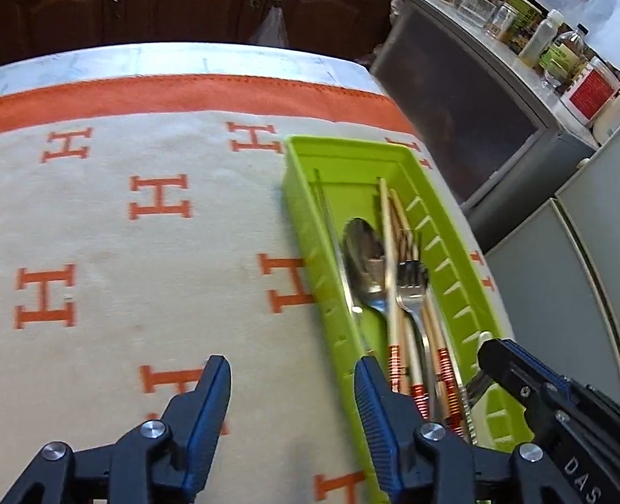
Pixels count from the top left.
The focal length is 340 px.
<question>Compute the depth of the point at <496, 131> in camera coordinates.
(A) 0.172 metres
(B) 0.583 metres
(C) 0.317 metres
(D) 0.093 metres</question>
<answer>(B)</answer>
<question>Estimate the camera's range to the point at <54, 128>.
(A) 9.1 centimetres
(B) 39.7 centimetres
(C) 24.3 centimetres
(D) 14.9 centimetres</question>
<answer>(C)</answer>
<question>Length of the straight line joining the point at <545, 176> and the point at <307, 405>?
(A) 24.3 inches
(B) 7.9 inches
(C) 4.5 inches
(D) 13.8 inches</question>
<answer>(A)</answer>
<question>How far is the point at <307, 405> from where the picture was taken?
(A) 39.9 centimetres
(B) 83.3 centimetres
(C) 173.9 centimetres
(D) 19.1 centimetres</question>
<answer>(D)</answer>
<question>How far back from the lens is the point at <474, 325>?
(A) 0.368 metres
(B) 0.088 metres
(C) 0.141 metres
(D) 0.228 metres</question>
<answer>(D)</answer>
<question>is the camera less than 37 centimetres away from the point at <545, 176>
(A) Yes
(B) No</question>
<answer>(B)</answer>
